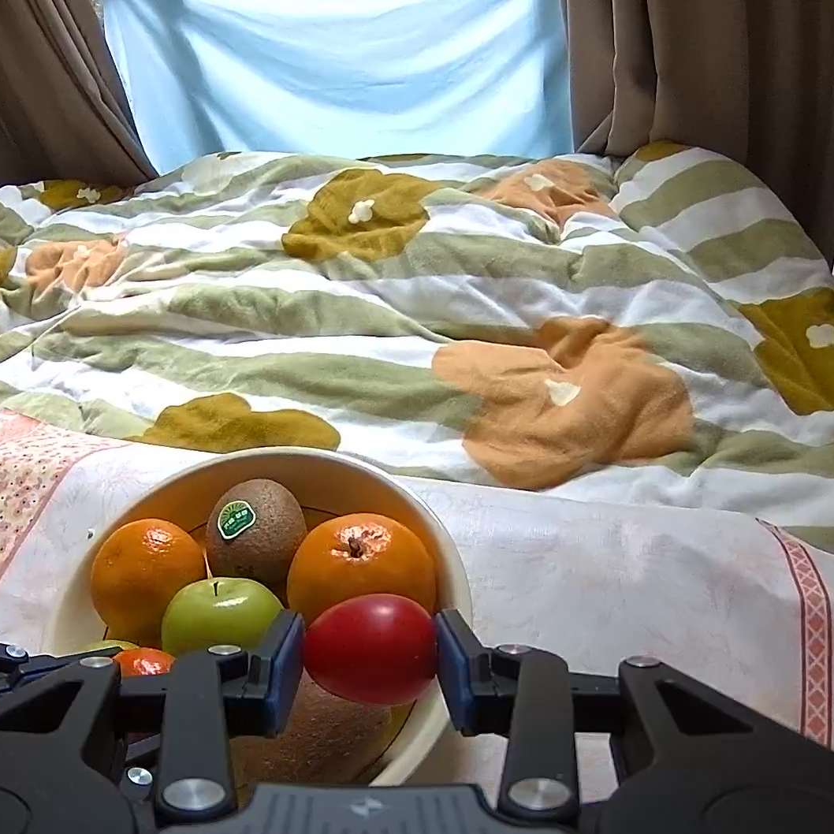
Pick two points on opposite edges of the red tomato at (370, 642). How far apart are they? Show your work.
Physical size ≈ 2.6 cm
Edges: (370, 594), (370, 705)
Size in pixels = 705 - 594 = 111 px
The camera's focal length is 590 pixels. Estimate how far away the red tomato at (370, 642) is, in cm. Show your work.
Distance = focal length · physical size / size in pixels = 590 · 2.6 / 111 = 13.8 cm
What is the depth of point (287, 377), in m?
0.678
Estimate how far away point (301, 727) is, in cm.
19.6
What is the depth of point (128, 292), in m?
0.913
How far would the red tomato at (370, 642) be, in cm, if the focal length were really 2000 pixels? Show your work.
Distance = focal length · physical size / size in pixels = 2000 · 2.6 / 111 = 46.8 cm
